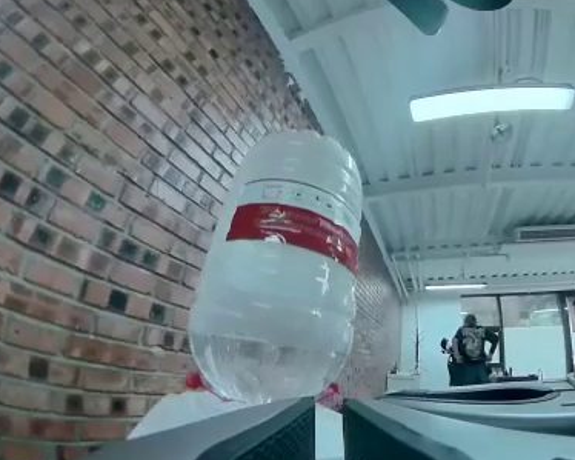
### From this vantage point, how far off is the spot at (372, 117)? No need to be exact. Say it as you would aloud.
One hundred ninety-two centimetres

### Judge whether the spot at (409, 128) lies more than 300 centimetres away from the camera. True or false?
False

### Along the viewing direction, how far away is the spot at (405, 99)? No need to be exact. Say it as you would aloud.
One hundred sixty-eight centimetres

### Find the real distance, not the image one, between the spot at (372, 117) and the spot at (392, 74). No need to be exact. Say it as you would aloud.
Forty-two centimetres

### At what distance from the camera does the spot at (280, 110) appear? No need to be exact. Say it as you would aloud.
One hundred thirty-one centimetres

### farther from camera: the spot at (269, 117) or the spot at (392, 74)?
The spot at (392, 74)

